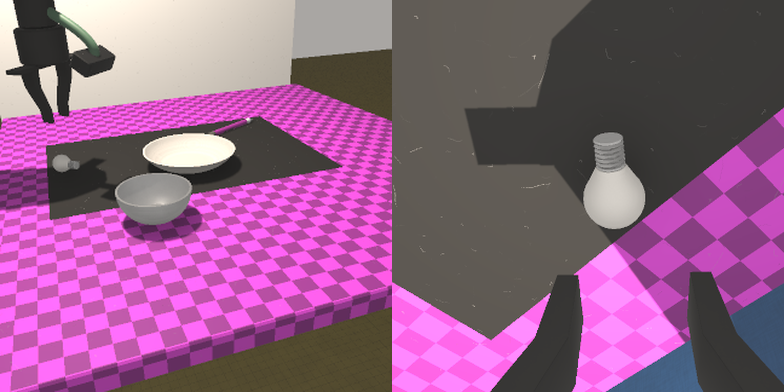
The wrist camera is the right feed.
Q: What's the remaining forward stroke to the bulb seen at (613, 185)?
[A] 28.0 cm [B] 54.5 cm [C] 7.4 cm [D] 14.4 cm
A: [C] 7.4 cm
Q: Give the lateral move that would center the gripper on the bulb seen at (613, 185). Answer in cm.
A: 0.8 cm left
